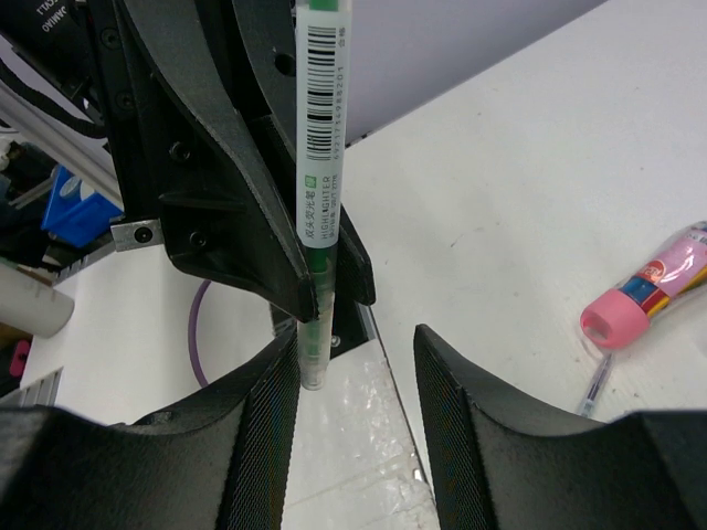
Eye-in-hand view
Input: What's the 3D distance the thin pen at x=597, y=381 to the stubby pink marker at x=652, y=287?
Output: 3.5 in
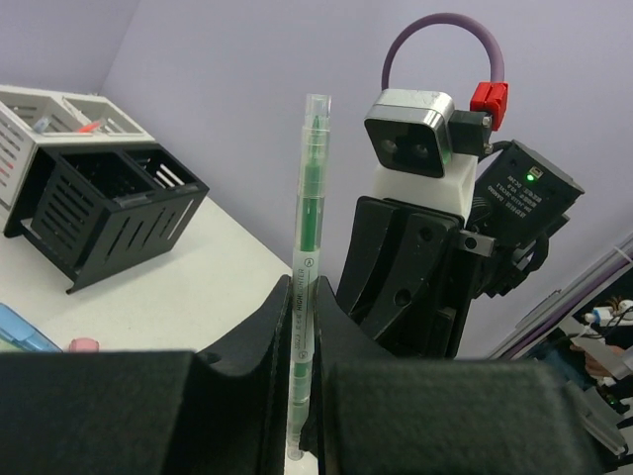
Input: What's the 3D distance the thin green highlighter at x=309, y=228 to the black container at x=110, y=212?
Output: 13.7 in
